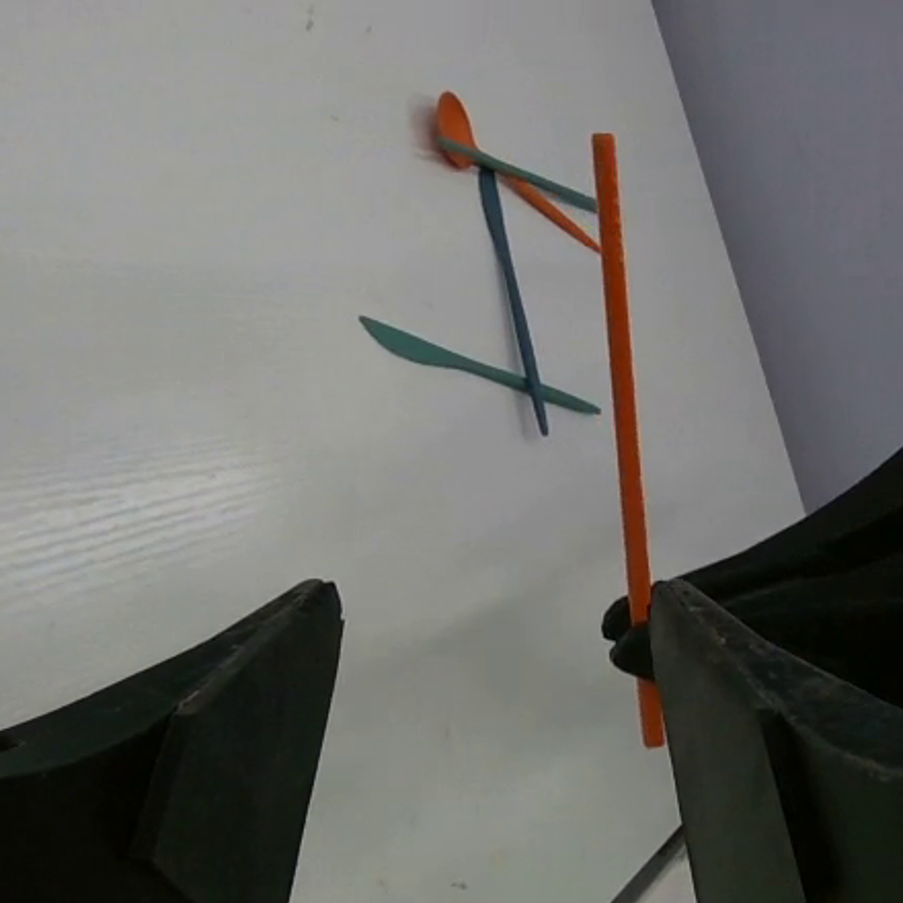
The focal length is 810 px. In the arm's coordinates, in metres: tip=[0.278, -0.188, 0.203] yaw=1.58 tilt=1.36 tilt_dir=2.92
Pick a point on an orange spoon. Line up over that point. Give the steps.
Orange spoon: at (454, 120)
Where the gripper would land: (101, 695)
Offset right in the picture ≈ 0.131 m
Offset up in the picture ≈ 0.344 m
Picture right, in the arm's axes = (cos(yaw), sin(yaw)) = (cos(1.58), sin(1.58)) = (-0.009, 1.000)
Picture up, in the arm's axes = (-sin(yaw), cos(yaw)) = (-1.000, -0.009)
Move = offset right * picture right + offset up * picture up = 0.131 * (-0.009, 1.000) + 0.344 * (-1.000, -0.009) = (-0.345, 0.128) m
Goal = tip + move = (0.278, -0.188) + (-0.345, 0.128) = (-0.067, -0.060) m
Length of the move = sqrt((-0.345)^2 + 0.128^2) = 0.368 m
Lined up already (within 0.02 m)? 0.368 >= 0.02, so no
